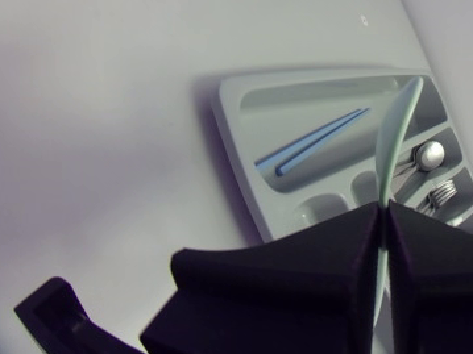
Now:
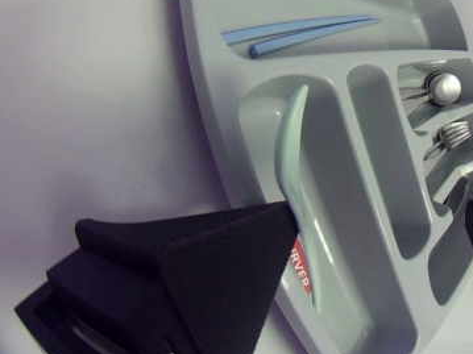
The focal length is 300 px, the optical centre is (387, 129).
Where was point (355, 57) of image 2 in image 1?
[355, 168]
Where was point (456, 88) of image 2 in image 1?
[440, 153]
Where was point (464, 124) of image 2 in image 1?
[449, 183]
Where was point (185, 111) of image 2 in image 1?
[241, 224]
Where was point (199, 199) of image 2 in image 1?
hidden
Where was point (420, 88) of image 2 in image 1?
[409, 162]
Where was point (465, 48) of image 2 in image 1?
[445, 118]
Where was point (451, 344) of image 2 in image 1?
out of view
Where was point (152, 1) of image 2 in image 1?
[200, 145]
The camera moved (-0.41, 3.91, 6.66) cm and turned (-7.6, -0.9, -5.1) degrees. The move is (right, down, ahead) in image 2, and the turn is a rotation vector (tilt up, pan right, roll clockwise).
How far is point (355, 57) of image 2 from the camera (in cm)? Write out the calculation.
In image 1: (355, 168)
Lens distortion: small
Without the rotation = (355, 168) rotated by (7.6, 0.9, 5.1) degrees = (358, 125)
Shift in y = 125 − 57 = 68 px
Pixels from centre = 125 − 129 = -4 px
Depth = (focal length × move down − pixels from centre × move ahead) ÷ shift = (300 × 3.91 − (-4) × 6.66) ÷ 68 = (1173 − (-26.64)) ÷ 68 = 1199.64 ÷ 68 = 17.6 cm
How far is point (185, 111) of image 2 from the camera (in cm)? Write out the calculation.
In image 1: (241, 224)
Lens distortion: too large to triangulate
Depth by eye ≈ 11.6 cm
